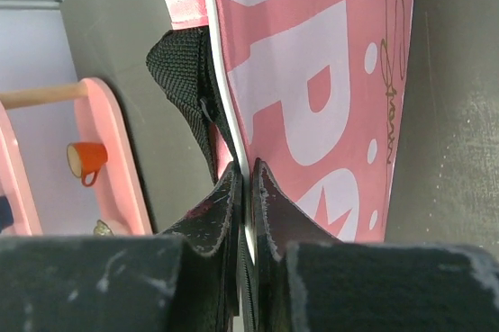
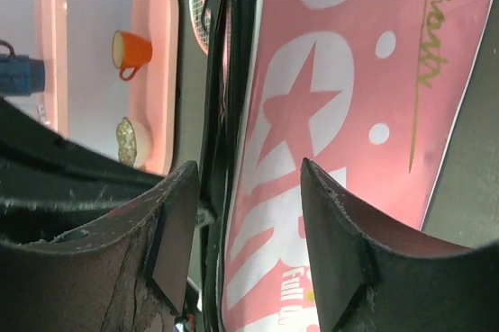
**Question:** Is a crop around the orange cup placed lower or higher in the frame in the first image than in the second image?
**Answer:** Lower.

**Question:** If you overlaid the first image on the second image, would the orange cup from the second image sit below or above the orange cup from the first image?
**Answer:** Above.

